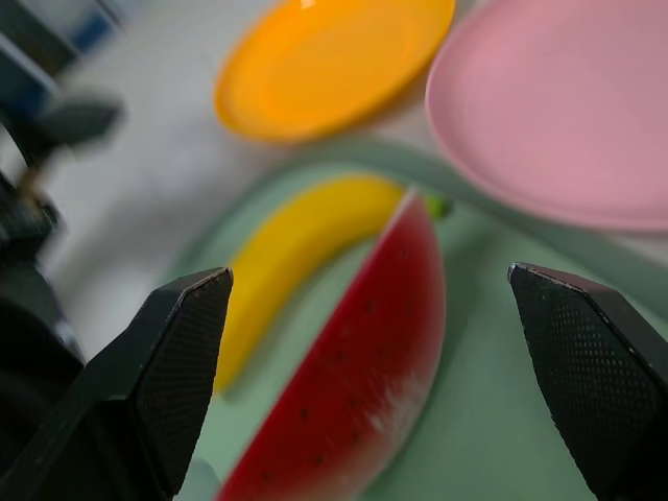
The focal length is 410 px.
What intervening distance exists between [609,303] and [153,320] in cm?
7.9

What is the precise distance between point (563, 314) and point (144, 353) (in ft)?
0.24

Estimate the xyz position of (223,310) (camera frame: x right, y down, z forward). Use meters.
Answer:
(-0.024, 0.014, 0.095)

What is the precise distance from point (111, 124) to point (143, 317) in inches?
6.99

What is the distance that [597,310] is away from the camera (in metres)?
0.07

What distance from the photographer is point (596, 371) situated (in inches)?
2.69

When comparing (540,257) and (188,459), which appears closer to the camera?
(188,459)

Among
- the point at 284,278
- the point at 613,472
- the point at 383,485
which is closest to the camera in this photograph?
the point at 613,472

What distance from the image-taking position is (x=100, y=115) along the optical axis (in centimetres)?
20.7

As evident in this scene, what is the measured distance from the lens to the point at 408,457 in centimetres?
15.6

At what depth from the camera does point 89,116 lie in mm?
208

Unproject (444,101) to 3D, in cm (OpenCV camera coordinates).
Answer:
(6.5, -8.4, 23.3)

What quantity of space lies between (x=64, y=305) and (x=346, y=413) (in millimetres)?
293

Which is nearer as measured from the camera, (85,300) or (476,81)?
(476,81)

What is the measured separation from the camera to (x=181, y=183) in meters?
0.34

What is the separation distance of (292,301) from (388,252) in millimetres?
92

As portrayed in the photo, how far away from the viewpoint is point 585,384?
0.07 m

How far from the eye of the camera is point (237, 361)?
7.79 inches

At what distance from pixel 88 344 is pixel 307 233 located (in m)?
0.19

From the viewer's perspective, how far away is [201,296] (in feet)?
0.27

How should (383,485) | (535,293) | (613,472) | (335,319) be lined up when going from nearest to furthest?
(613,472) → (535,293) → (335,319) → (383,485)

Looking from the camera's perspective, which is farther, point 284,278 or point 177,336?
point 284,278

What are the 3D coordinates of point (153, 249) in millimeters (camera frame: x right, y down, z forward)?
(-130, 0, 306)
